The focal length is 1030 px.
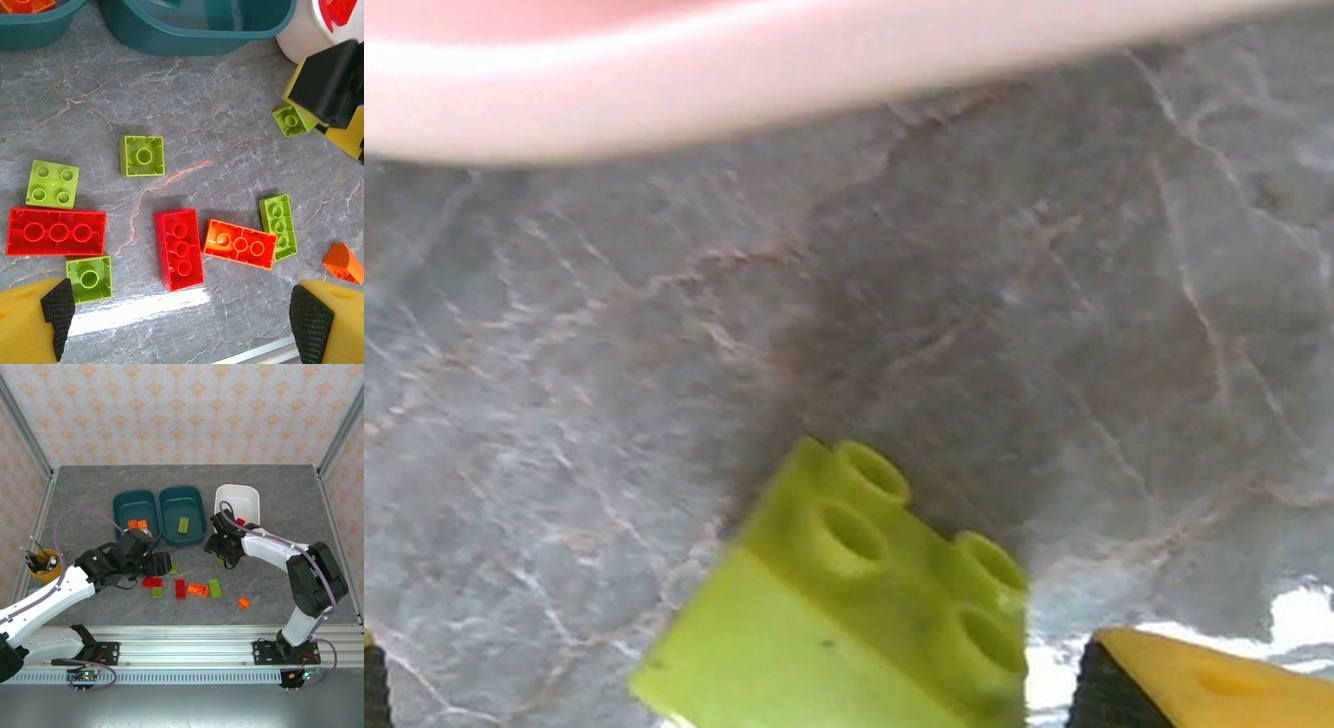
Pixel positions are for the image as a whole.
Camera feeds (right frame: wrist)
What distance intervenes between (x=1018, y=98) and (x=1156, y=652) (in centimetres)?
5.5

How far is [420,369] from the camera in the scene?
127 mm

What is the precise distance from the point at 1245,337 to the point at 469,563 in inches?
3.84

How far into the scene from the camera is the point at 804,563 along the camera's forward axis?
0.095m

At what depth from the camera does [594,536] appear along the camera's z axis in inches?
5.07

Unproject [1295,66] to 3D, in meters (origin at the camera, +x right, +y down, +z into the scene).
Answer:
(0.043, -0.029, 0.103)

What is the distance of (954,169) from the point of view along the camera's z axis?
11.0cm

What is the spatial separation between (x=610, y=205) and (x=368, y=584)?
0.065m

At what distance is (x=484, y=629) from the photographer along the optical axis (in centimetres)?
13.5

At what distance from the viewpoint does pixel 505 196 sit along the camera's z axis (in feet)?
0.389

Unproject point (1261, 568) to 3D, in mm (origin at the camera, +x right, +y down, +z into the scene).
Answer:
(43, 22, 117)

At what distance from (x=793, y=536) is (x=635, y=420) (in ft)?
0.114

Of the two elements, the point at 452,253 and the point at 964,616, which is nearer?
the point at 964,616

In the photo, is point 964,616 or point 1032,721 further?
point 1032,721

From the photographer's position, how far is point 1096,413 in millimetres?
115

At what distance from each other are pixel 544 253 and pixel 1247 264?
7.8 cm

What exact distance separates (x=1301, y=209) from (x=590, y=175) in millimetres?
75

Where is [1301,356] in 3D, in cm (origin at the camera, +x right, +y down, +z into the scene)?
(4.5, -0.1, 11.0)

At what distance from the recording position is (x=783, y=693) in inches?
3.67

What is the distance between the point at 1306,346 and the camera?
0.110m
